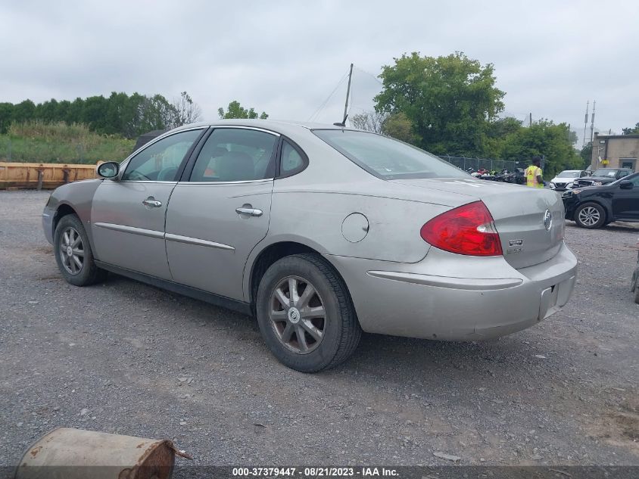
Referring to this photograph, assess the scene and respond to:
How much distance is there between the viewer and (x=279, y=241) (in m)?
3.52

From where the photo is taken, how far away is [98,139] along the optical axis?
29.1 metres

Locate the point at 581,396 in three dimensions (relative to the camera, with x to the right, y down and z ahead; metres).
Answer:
(1.57, 0.94, 3.43)

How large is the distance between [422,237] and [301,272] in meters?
0.79

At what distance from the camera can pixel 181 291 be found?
4.30m

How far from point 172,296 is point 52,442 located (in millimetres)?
3011

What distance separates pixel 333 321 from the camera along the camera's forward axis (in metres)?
3.30

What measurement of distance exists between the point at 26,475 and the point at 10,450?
0.52m

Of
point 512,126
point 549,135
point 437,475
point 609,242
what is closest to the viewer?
point 437,475

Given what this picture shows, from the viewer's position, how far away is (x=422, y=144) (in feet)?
200

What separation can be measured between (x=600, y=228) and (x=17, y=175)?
626 inches

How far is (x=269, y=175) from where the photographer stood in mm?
3801

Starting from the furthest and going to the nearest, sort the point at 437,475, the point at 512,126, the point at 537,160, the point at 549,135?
the point at 512,126, the point at 549,135, the point at 537,160, the point at 437,475

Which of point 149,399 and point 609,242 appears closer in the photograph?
point 149,399

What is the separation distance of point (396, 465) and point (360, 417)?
0.47 meters

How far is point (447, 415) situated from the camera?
3116 millimetres

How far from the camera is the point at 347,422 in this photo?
9.73ft

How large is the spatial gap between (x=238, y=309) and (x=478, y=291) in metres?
1.71

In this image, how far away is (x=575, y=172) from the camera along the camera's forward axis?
35.7m

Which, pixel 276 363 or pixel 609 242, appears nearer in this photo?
pixel 276 363

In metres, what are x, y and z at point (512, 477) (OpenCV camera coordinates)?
(0.85, 1.05, 2.53)

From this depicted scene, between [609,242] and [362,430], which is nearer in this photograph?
[362,430]

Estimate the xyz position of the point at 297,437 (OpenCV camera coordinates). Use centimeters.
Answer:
(-11, 97, 280)
